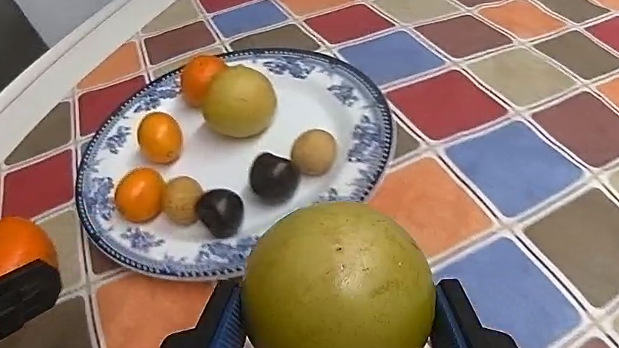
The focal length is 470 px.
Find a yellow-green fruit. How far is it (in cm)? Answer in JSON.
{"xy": [337, 288], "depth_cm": 9.7}
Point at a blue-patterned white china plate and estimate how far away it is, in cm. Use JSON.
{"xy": [320, 91], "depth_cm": 34.2}
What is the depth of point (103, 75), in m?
0.41
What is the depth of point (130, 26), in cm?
49.3
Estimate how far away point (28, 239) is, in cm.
14.6
